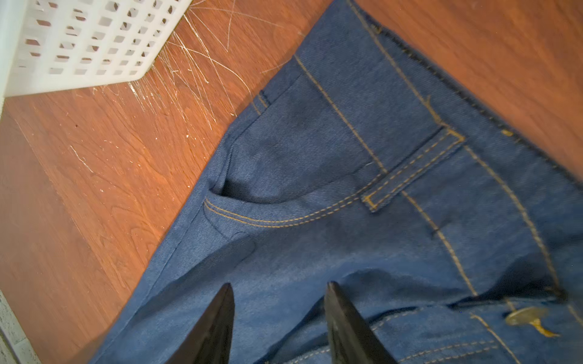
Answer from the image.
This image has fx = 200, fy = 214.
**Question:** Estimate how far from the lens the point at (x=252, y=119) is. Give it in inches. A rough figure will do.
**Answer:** About 6 inches from the camera.

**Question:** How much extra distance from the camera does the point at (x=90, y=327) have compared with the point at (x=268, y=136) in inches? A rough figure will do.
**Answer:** Approximately 8 inches.

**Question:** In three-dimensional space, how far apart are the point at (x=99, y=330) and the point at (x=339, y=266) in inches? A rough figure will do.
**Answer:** Somewhere around 18 inches.

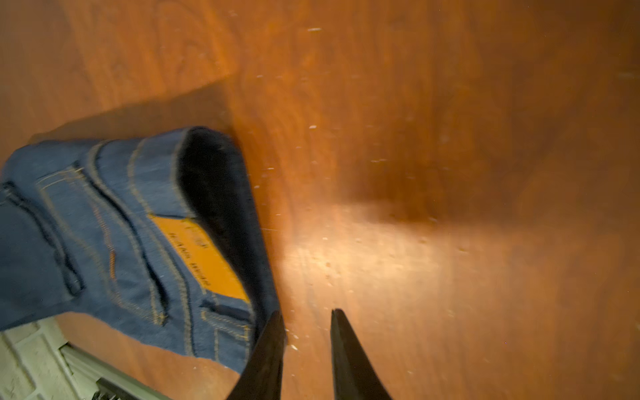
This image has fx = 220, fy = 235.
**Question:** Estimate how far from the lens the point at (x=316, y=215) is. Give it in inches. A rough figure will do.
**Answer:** About 5 inches from the camera.

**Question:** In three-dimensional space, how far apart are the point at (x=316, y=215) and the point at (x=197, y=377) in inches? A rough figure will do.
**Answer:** Somewhere around 11 inches.

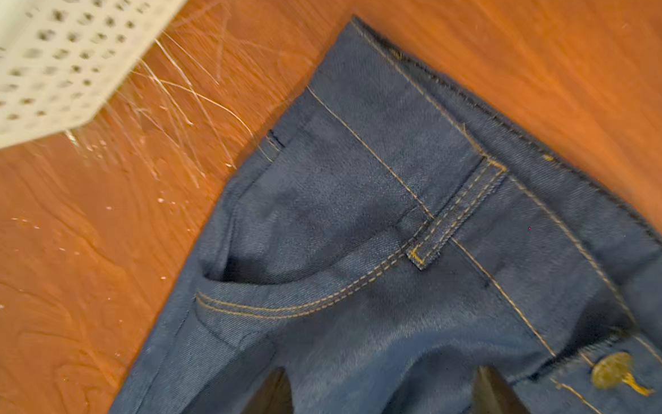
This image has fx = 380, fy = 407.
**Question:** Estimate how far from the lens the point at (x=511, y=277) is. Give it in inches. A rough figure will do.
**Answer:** About 7 inches from the camera.

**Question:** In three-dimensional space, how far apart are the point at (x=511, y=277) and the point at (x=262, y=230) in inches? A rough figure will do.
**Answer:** Somewhere around 5 inches.

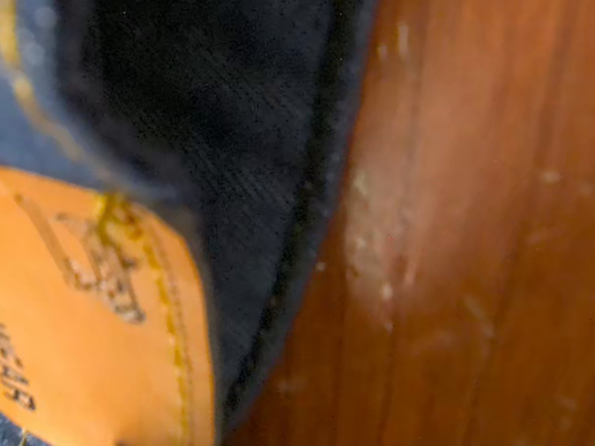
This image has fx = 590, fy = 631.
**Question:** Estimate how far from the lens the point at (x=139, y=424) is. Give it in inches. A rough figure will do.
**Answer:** About 3 inches from the camera.

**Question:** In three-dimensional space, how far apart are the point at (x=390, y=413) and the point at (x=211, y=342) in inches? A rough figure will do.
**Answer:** Somewhere around 1 inch.

